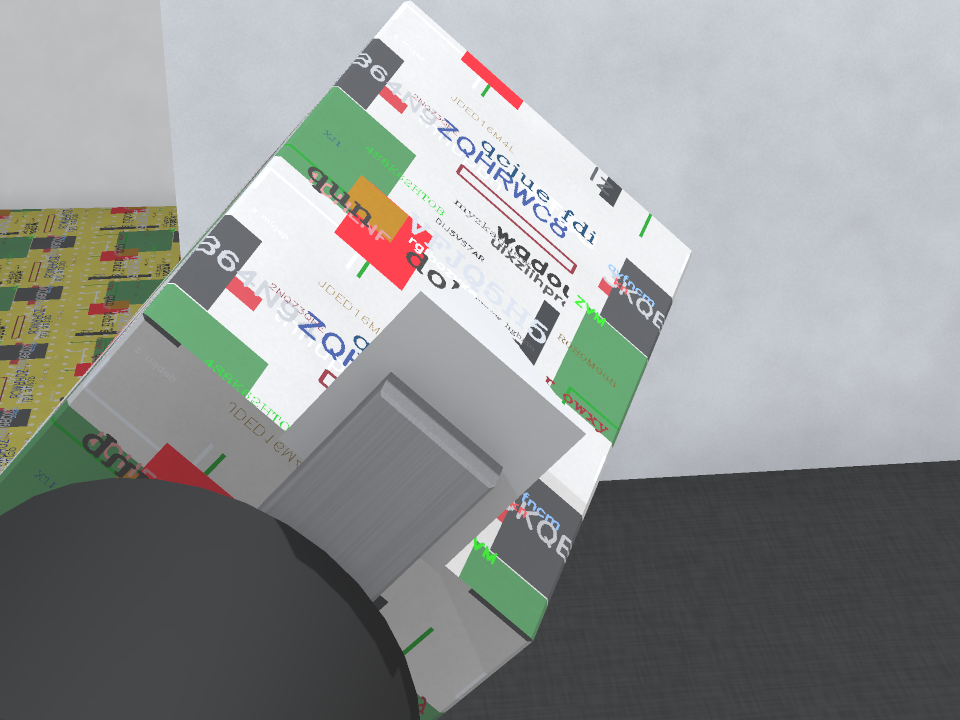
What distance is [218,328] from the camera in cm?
30.8

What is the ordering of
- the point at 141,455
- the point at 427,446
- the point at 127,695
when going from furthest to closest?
the point at 141,455, the point at 427,446, the point at 127,695

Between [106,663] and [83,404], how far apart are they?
0.265ft

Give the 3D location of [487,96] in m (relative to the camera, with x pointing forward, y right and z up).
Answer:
(0.400, 0.001, 0.050)

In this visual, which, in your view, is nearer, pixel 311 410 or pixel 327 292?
pixel 311 410

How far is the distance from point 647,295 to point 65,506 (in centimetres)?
15.2

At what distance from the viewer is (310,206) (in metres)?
0.342

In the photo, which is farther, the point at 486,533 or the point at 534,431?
the point at 486,533

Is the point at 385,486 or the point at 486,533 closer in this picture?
the point at 385,486

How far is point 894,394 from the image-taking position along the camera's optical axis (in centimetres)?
92.9

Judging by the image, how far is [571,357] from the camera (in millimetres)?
364

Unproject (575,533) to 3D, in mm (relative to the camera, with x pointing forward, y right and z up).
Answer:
(334, 15, -28)

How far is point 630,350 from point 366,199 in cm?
5.8

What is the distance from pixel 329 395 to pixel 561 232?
0.409ft

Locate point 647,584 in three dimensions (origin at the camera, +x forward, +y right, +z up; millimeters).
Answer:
(846, 68, -91)

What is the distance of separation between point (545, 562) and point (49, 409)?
2.390 meters

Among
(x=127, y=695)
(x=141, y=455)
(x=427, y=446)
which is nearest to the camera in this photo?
(x=127, y=695)

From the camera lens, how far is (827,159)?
2.896 ft

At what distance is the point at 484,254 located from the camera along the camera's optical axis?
36.6cm

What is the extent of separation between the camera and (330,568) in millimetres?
271

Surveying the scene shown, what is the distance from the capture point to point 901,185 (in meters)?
0.890

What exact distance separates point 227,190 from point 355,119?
50.7cm

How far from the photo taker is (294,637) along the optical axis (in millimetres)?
257
